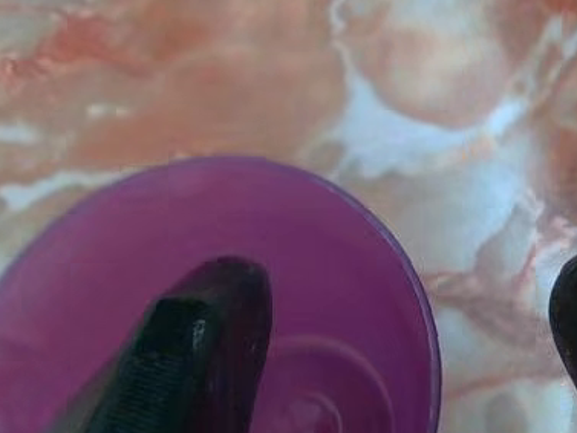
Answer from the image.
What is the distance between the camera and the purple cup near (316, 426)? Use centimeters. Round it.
17 cm.
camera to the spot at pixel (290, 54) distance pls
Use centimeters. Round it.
23 cm.
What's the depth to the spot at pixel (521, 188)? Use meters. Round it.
0.18 m.
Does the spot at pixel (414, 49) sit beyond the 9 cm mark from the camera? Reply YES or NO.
YES.
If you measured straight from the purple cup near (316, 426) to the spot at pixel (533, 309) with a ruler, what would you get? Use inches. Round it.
3 in.
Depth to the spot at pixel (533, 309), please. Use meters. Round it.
0.17 m.
